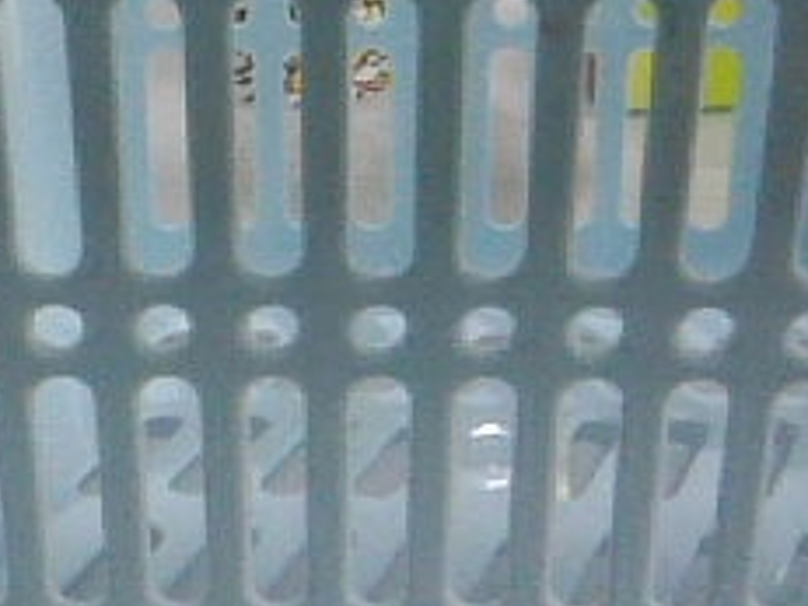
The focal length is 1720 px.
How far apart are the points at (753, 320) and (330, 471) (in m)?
0.081
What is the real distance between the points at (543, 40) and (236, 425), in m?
0.091
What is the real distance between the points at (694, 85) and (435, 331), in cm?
6.3
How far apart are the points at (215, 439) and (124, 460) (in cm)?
1.7
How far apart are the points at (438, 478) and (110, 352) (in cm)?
6.5
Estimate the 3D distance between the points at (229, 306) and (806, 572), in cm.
12.2
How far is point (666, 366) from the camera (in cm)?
30.4
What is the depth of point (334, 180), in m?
0.290
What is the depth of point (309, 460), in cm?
31.6
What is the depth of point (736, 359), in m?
0.303
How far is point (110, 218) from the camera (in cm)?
29.3
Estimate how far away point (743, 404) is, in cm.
30.8
